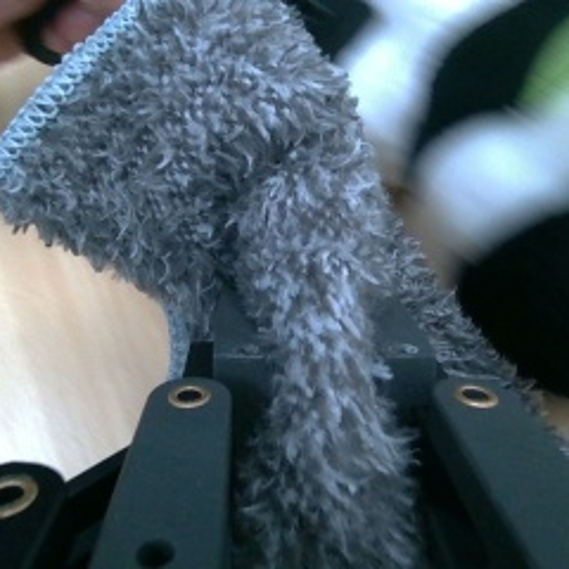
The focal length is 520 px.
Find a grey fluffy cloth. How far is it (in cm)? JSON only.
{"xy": [178, 160], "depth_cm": 9.3}
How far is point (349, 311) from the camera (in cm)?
7.8
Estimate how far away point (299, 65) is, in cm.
9.2
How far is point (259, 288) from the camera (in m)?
0.085
